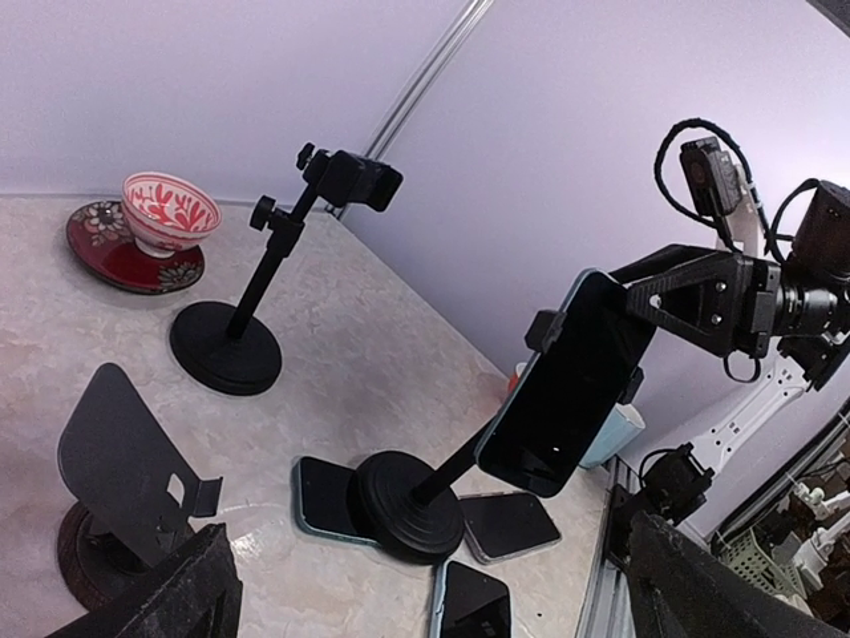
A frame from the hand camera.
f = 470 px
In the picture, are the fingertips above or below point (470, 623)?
above

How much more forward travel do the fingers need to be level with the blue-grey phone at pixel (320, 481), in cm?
~20.0 centimetres

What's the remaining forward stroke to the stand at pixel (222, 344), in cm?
~28.6 centimetres

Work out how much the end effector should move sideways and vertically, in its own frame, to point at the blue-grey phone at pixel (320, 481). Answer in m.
0.085 metres left, then 0.185 metres down

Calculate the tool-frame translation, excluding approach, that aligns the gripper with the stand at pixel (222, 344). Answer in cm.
18.4 centimetres left, then 10.8 centimetres down

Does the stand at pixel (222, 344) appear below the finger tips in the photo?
no

